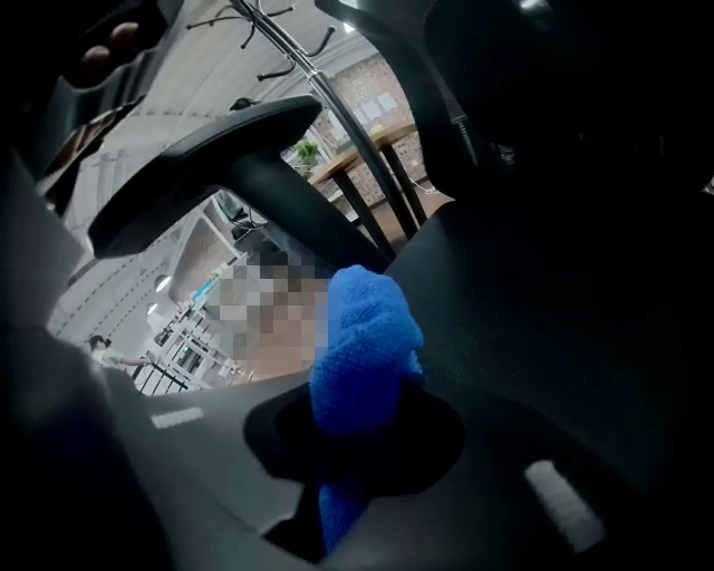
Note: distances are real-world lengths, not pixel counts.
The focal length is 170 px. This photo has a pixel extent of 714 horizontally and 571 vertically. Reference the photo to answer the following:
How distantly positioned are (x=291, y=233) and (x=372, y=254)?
98mm

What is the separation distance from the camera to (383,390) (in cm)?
6.9

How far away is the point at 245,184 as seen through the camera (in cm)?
12.3

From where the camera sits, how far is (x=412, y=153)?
196.9cm

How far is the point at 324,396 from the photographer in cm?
6.8

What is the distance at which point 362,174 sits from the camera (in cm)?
221.9

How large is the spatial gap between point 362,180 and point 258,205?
2583mm

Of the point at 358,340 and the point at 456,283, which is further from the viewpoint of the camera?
the point at 456,283

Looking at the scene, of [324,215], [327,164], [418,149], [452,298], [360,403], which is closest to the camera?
[360,403]

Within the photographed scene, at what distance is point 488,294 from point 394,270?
0.319 ft

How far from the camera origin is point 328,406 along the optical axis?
0.07m

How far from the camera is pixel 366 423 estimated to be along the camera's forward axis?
0.07m

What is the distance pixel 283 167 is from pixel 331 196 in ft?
8.56

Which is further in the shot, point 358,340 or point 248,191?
point 248,191

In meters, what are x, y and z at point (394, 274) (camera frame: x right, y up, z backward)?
(0.037, 0.010, -0.178)

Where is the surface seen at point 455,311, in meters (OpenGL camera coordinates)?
(0.070, -0.020, -0.113)

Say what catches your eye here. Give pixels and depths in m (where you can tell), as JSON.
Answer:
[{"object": "blue cloth", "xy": [364, 335], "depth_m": 0.073}, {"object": "dark seat", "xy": [534, 290]}]

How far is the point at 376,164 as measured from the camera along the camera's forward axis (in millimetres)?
422
